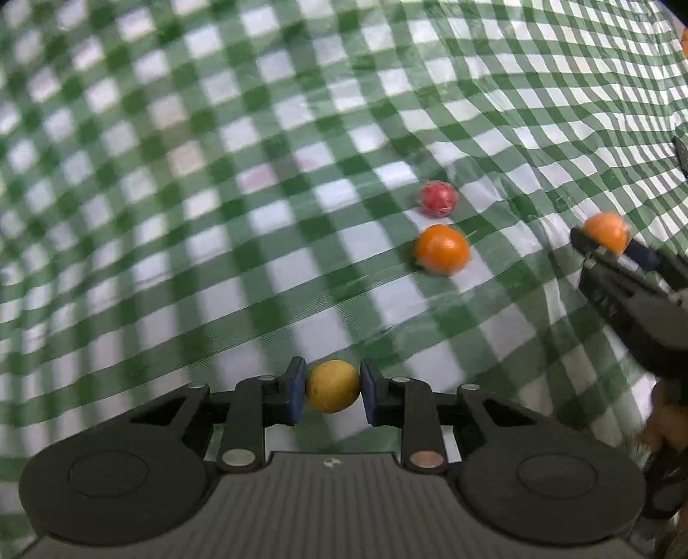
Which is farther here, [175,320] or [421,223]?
[421,223]

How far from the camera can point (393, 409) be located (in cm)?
9.5

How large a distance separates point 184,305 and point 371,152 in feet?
0.751

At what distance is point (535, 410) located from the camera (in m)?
0.170

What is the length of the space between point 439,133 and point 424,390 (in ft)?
0.959

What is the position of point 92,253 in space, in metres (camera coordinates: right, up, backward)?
(-0.274, 0.039, -0.285)

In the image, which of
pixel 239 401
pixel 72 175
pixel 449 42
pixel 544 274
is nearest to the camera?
pixel 239 401

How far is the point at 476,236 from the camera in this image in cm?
24.1

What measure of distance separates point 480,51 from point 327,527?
47.1 centimetres

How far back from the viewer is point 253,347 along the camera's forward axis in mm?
218

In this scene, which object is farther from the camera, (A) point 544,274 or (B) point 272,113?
(B) point 272,113

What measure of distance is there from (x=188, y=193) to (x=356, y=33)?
255 millimetres

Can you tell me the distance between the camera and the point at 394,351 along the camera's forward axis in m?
0.208

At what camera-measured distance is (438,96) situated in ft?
1.012

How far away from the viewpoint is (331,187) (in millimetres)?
284

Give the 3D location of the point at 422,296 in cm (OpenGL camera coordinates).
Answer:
(6.4, -0.7, -22.5)

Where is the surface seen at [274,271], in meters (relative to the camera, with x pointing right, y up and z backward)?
(-0.047, 0.012, -0.246)

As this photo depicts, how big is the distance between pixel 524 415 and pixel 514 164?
273mm

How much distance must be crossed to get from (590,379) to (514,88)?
0.349 metres

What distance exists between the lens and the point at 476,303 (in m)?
0.217

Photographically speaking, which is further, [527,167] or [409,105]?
[409,105]

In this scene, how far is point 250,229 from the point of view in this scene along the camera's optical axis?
10.56 inches

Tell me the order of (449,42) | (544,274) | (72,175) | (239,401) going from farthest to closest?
1. (449,42)
2. (72,175)
3. (544,274)
4. (239,401)
